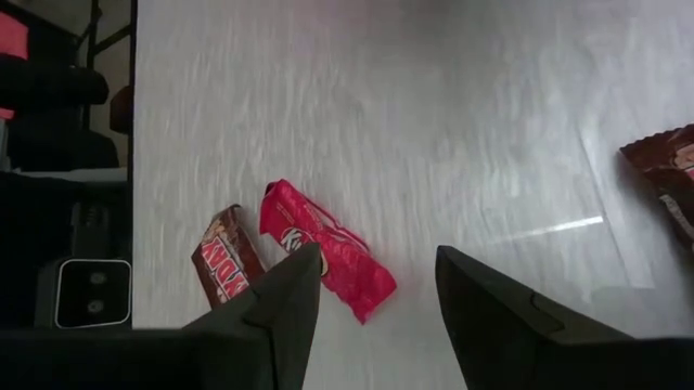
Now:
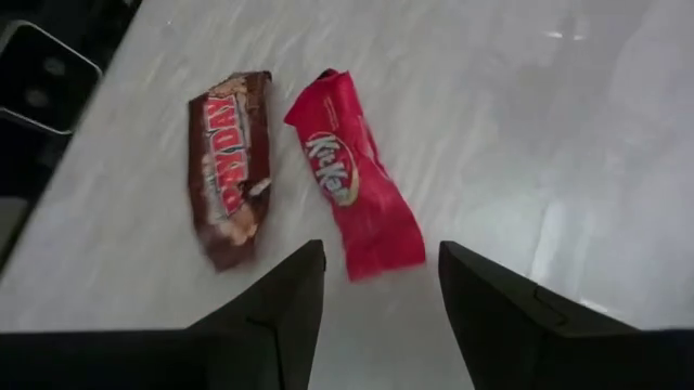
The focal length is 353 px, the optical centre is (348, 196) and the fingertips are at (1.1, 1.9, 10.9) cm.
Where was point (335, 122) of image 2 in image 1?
[291, 219]
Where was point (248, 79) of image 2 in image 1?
[223, 218]
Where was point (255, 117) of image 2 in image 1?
[238, 244]
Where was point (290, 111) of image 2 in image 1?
[260, 223]
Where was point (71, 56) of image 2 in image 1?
[107, 265]
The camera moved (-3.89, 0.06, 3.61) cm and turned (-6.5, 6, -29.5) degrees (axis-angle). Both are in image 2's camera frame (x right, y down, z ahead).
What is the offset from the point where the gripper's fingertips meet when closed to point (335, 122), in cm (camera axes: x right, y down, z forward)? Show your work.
In image 1: (291, 219)
Lens distortion: small
With the camera's turn undone = (291, 219) rotated by (6.5, -6, 29.5) degrees = (260, 139)
Disparity in x = 260 - 335 = -75 px
Pixels from centre = 260 - 348 = -88 px
Depth = (focal length · move right - pixels from centre · move ahead) / disparity = (353 · (-3.89) - (-88) · 3.61) / (-75) = (-1373.17 - (-317.68)) / (-75) = -1055.49 / (-75) = 14.1 cm
Right of the camera = (x - centre x) · depth / focal length = (335 - 348) · 14.1 / 353 = -0.5 cm
Down from the camera = (y - centre y) · depth / focal length = (122 - 196) · 14.1 / 353 = -3.0 cm
From the fingertips = (right, down, depth) - fingertips = (-0.5, -3.0, 14.1) - (1.1, 1.9, 10.9) = (-1.6, -4.9, 3.2) cm
Between the fingers? no
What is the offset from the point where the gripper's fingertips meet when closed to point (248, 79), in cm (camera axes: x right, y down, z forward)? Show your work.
In image 1: (223, 218)
Lens distortion: small
With the camera's turn undone = (223, 218) rotated by (6.5, -6, 29.5) degrees = (196, 102)
Disparity in x = 196 - 248 = -52 px
Pixels from centre = 196 - 348 = -152 px
Depth = (focal length · move right - pixels from centre · move ahead) / disparity = (353 · (-3.89) - (-152) · 3.61) / (-52) = (-1373.17 - (-548.72)) / (-52) = -824.45 / (-52) = 15.9 cm
Right of the camera = (x - centre x) · depth / focal length = (248 - 348) · 15.9 / 353 = -4.5 cm
Down from the camera = (y - centre y) · depth / focal length = (79 - 196) · 15.9 / 353 = -5.3 cm
From the fingertips = (right, down, depth) - fingertips = (-4.5, -5.3, 15.9) - (1.1, 1.9, 10.9) = (-5.6, -7.2, 5.0) cm
Between the fingers? no
